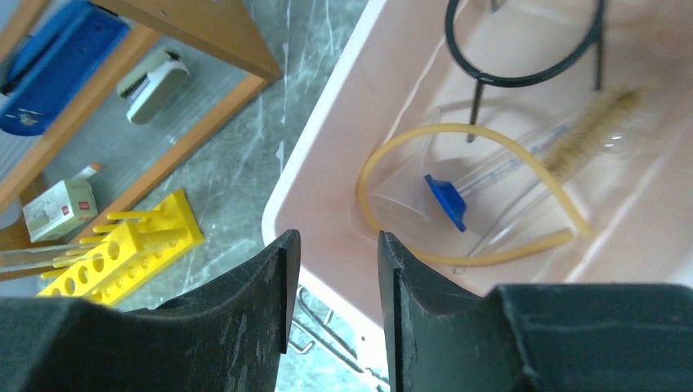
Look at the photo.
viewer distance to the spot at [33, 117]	0.312m.
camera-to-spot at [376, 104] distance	0.260m.
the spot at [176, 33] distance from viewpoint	0.276m.
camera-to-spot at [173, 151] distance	0.450m.
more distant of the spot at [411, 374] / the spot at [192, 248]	The spot at [192, 248].
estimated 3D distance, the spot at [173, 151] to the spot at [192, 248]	0.128m.
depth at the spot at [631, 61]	0.269m.
